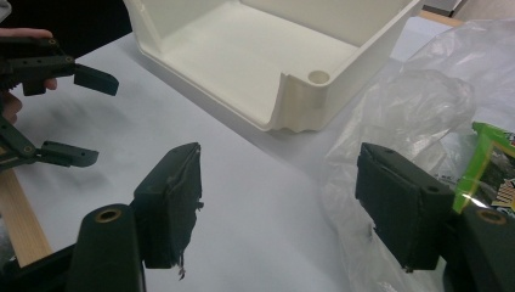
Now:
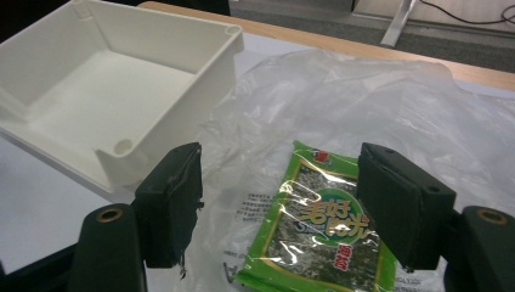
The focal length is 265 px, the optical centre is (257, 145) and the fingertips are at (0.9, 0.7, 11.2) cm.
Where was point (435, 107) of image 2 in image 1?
out of view
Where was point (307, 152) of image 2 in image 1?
[501, 136]
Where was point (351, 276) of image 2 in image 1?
out of view
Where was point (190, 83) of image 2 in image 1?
[373, 39]
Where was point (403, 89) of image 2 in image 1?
out of view
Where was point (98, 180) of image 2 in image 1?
[250, 115]
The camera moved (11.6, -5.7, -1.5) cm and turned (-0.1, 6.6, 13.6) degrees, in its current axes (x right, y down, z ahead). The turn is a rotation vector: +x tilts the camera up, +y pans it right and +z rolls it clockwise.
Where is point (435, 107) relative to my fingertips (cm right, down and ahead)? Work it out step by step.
Match in image 1: out of view, so can't triangulate
Depth ~ 23.0 cm
Right of the camera ~ 15.6 cm
Down from the camera ~ -3.3 cm
From the fingertips = (right, down, depth) - fingertips = (15.6, -3.3, 23.0) - (0.9, 0.7, 11.2) = (14.7, -4.0, 11.8) cm
Is that point where the fingertips would close? no
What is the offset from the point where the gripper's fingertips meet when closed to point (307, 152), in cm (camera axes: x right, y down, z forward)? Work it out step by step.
Match in image 1: (501, 136)
Lens distortion: small
Without the rotation = (501, 136) rotated by (0.1, -6.6, -13.6) degrees = (442, 88)
Parallax in x = 442 - 307 = 135 px
Pixels from centre = 442 - 257 = 185 px
Depth = (focal length * move right - pixels from centre * move ahead) / parallax = (265 * 11.6 - 185 * (-1.5)) / 135 = (3074 - (-277.5)) / 135 = 3351.5 / 135 = 24.8 cm
Right of the camera = (x - centre x) * depth / focal length = (307 - 257) * 24.8 / 265 = 4.7 cm
Down from the camera = (y - centre y) * depth / focal length = (152 - 145) * 24.8 / 265 = 0.7 cm
From the fingertips = (right, down, depth) - fingertips = (4.7, 0.7, 24.8) - (0.9, 0.7, 11.2) = (3.8, 0.0, 13.6) cm
Is that point where the fingertips would close? no
